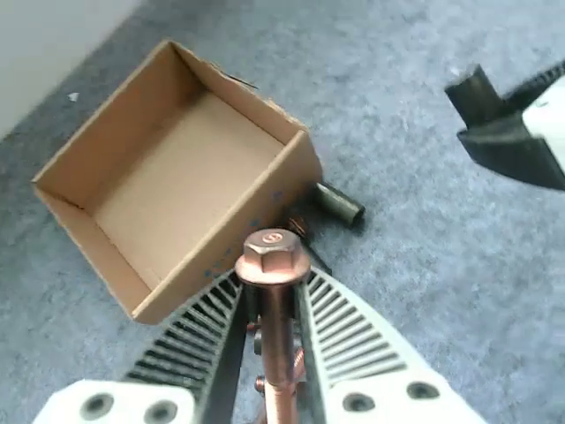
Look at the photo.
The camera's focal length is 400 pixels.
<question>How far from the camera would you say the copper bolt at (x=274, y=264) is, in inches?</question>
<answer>4.6</answer>
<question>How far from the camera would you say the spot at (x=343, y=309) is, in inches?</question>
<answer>4.1</answer>
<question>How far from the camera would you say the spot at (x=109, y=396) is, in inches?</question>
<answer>3.0</answer>
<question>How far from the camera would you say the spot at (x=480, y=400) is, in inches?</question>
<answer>8.4</answer>
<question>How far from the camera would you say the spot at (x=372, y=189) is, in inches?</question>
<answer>10.8</answer>
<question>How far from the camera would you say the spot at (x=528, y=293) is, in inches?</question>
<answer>8.8</answer>
